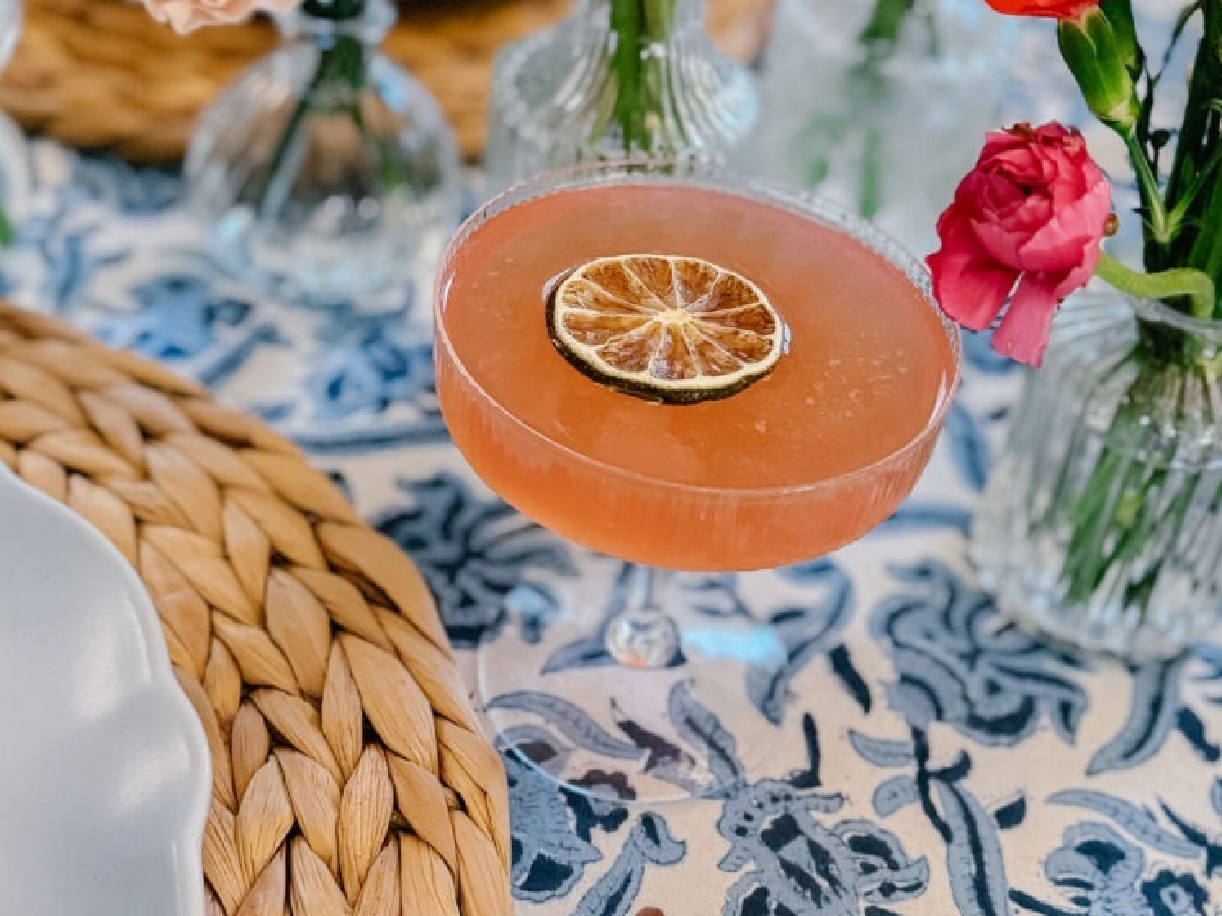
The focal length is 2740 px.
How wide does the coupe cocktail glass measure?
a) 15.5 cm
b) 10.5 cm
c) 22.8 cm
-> b
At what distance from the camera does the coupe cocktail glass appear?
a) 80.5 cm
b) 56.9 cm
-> b
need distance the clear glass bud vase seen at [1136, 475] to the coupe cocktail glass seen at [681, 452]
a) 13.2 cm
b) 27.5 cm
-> a
